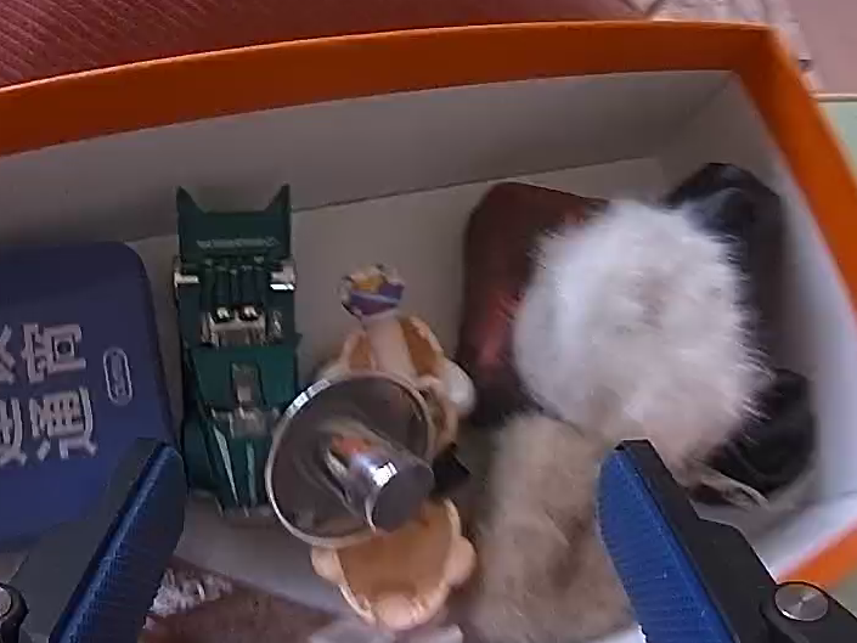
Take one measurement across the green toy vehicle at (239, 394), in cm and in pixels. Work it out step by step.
Physical size ≈ 6.6 cm
Edge pixels: (230, 210), (245, 510)
Size in pixels = √((245 − 230)² + (510 − 210)²) = 300 px
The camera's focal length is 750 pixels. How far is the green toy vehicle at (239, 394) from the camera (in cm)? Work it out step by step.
Distance = focal length × physical size / size in pixels = 750 × 6.6 / 300 = 16.5 cm
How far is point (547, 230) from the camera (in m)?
0.18
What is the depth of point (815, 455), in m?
0.17
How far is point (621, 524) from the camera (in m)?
0.10
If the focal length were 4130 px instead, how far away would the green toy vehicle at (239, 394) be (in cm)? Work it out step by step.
Distance = focal length × physical size / size in pixels = 4130 × 6.6 / 300 = 90.9 cm
